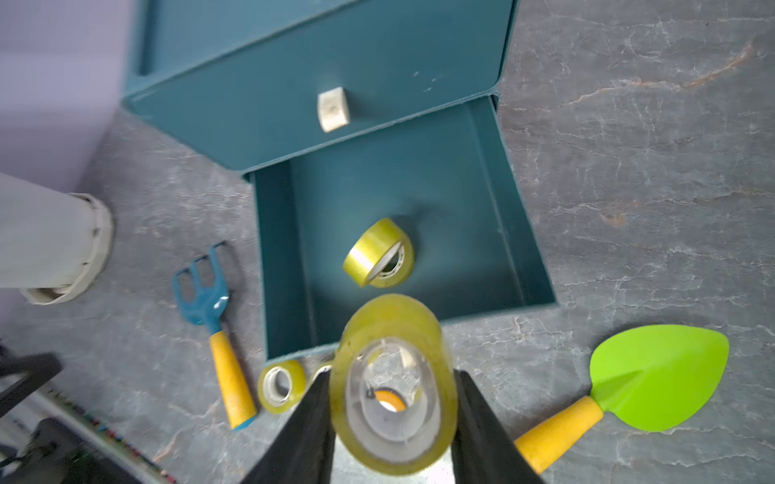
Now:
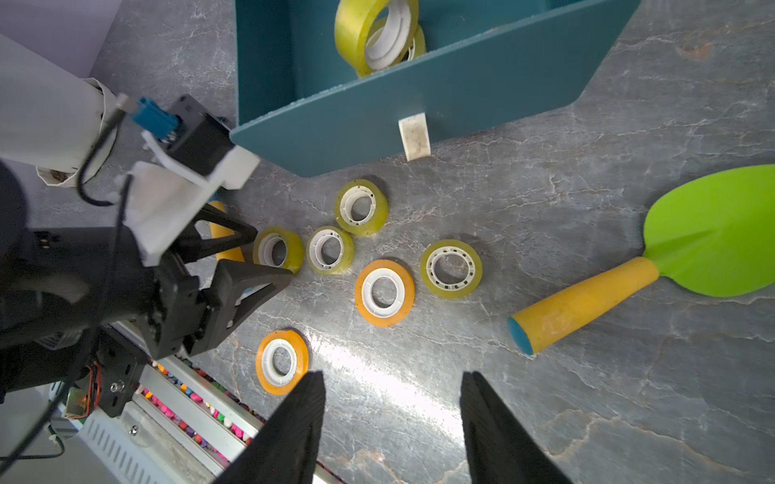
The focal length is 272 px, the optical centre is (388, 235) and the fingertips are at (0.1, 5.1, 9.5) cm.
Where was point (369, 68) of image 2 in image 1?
[369, 284]
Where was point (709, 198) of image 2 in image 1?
[633, 348]
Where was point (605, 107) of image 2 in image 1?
[553, 260]
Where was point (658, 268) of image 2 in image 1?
[602, 409]
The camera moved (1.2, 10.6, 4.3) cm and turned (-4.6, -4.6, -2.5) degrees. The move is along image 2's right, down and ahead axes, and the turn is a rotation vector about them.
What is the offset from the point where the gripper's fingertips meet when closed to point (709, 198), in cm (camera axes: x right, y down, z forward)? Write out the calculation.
Same point in image 1: (633, 348)
Lens distortion: small, but non-square pixels can throw off triangulation
Depth: about 18.4 cm
Right of the camera: about 21.8 cm
Down from the camera: about -2.3 cm
From the fingertips = (right, down, depth) - fingertips = (21.8, -2.3, 18.4) - (0.1, 5.1, 9.5) = (21.7, -7.4, 8.9) cm
Between the fingers? no
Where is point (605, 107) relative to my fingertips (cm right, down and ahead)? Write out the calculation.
Same point in image 1: (553, 260)
Lens distortion: small, but non-square pixels can throw off triangulation
Depth: about 22.0 cm
Right of the camera: about 17.6 cm
Down from the camera: about -9.7 cm
From the fingertips = (right, down, depth) - fingertips = (17.6, -9.7, 22.0) - (0.1, 5.1, 9.5) = (17.5, -14.8, 12.5) cm
Between the fingers? no
